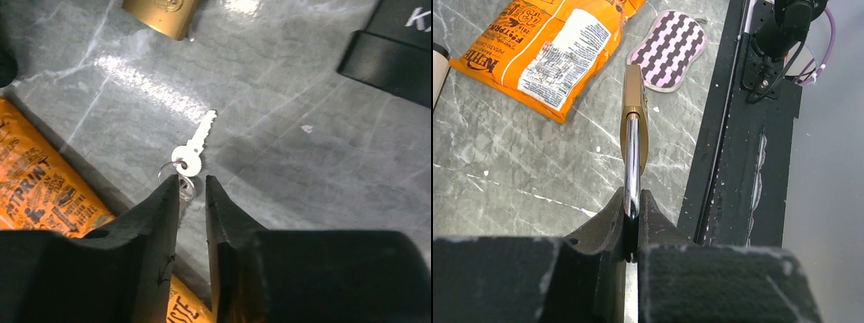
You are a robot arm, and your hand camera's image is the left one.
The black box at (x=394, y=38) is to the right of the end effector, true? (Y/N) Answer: Y
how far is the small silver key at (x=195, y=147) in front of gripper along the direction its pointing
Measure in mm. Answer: 27 mm
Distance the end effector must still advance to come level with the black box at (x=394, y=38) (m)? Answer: 0.011 m
